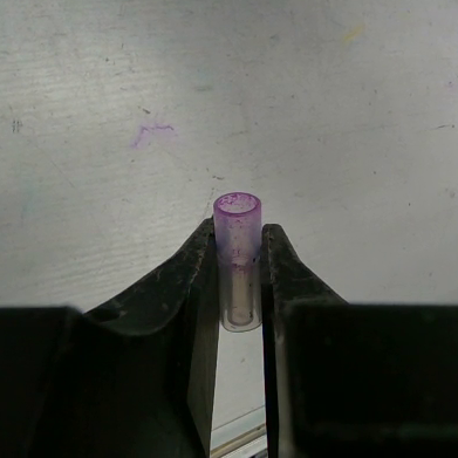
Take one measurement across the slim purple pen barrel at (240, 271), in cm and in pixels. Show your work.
Actual span ~ 4.1 cm
Opposite edges: (236, 192), (243, 330)
Apparent span = sqrt((243 - 236)**2 + (330 - 192)**2) = 138 px
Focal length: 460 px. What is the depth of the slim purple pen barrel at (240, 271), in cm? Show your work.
Depth = focal length * actual span / apparent span = 460 * 4.1 / 138 = 13.7 cm
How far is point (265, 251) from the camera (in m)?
0.115
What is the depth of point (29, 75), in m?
0.230
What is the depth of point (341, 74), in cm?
31.9
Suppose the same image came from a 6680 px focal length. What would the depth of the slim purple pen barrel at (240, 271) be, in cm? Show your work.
Depth = focal length * actual span / apparent span = 6680 * 4.1 / 138 = 198.5 cm
